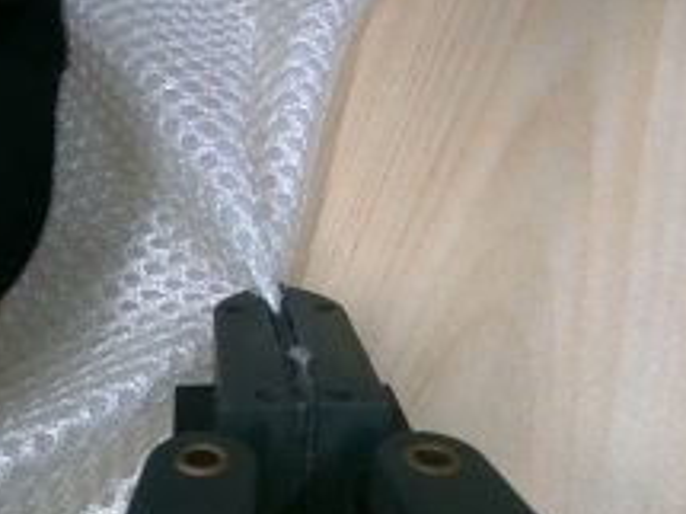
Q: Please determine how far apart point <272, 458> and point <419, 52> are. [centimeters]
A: The distance of point <272, 458> from point <419, 52> is about 8.6 centimetres.
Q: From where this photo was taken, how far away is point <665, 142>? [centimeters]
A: Relative to the camera, point <665, 142> sits at a depth of 12.9 centimetres.
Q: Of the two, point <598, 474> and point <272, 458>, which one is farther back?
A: As for point <598, 474> and point <272, 458>, the farther away is point <598, 474>.
